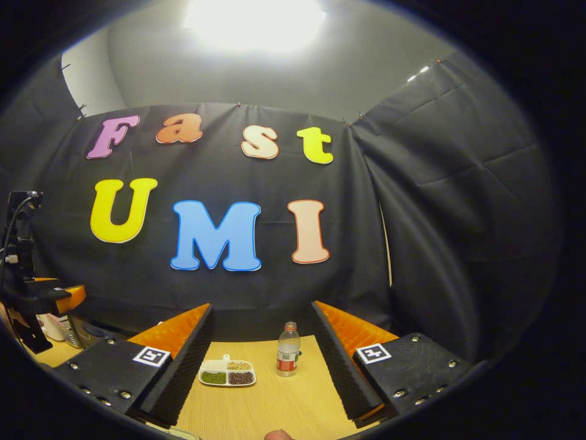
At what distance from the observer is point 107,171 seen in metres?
0.499

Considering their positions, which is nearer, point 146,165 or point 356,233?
point 146,165

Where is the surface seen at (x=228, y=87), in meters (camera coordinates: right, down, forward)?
(-0.573, -1.548, 1.473)

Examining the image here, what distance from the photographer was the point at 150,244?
533mm

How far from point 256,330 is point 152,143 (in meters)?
0.973

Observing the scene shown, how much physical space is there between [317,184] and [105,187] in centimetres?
91.3

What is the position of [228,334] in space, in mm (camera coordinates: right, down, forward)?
(-220, 486, 579)

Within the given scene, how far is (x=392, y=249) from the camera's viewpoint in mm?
838

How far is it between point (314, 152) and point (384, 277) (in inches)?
29.91

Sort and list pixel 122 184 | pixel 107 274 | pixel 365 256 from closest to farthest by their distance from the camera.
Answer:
pixel 107 274, pixel 122 184, pixel 365 256

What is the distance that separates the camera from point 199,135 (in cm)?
70.6

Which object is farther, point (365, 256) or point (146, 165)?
point (365, 256)

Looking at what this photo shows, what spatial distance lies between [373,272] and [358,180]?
0.507 m

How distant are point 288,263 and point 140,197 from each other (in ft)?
2.065

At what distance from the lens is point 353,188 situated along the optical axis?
92.6cm

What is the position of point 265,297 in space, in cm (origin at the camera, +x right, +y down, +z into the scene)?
(-9.1, 32.0, 65.5)

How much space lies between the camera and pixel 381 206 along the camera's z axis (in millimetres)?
915

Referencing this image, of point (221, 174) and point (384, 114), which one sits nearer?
point (221, 174)

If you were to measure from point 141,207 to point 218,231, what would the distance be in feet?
1.014

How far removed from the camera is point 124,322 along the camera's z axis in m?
0.399

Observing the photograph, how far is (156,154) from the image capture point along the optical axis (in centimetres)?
60.8

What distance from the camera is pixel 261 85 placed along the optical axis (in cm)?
153.2

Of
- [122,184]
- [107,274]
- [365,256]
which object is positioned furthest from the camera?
[365,256]
